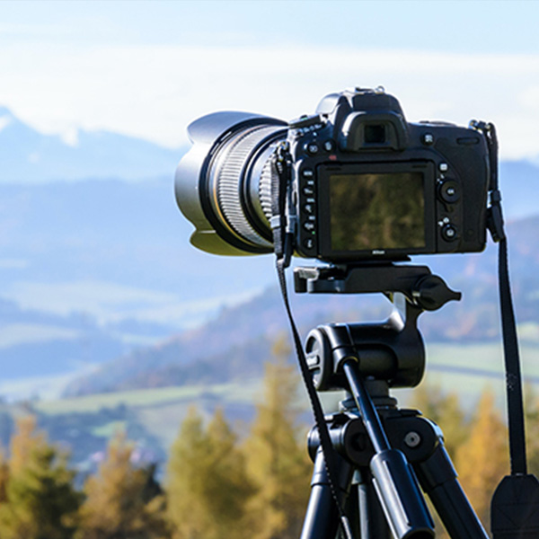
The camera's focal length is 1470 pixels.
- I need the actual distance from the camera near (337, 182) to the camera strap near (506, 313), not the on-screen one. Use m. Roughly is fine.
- 0.14 metres
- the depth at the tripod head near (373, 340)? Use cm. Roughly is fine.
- 96 centimetres
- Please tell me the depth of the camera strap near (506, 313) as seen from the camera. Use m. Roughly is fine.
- 0.94 metres
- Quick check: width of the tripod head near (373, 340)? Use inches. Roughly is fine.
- 4 inches
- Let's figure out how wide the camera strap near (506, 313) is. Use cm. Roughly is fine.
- 1 centimetre
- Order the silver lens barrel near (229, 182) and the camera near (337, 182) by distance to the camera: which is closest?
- the camera
